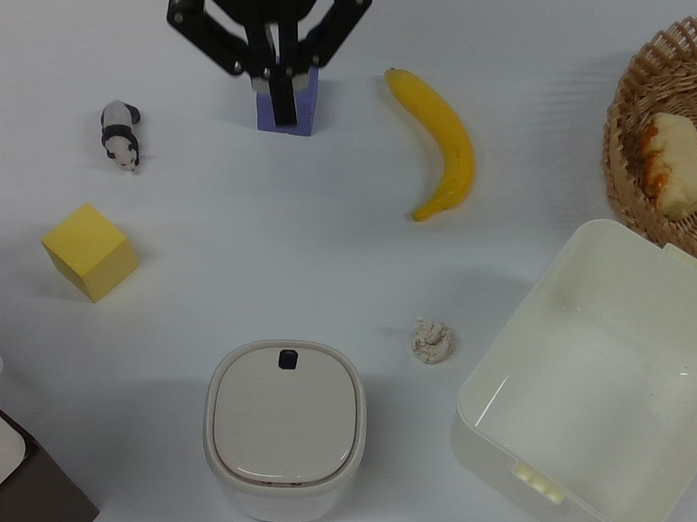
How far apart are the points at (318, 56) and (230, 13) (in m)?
0.061
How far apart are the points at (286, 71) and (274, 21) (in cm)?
3.5
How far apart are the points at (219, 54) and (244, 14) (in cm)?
3.5
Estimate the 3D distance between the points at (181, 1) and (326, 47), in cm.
9.2
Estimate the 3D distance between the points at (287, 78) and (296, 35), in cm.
3.6
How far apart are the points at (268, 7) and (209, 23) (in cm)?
4.1
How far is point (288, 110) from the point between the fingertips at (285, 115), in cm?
1.6
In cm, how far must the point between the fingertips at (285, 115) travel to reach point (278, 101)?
2.2
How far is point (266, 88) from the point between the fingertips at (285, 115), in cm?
3.0
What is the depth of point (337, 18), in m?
0.545
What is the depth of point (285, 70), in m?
0.569
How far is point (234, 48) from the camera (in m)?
0.569
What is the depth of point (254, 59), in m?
0.563
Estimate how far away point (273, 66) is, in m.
0.576
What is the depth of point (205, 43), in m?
0.553
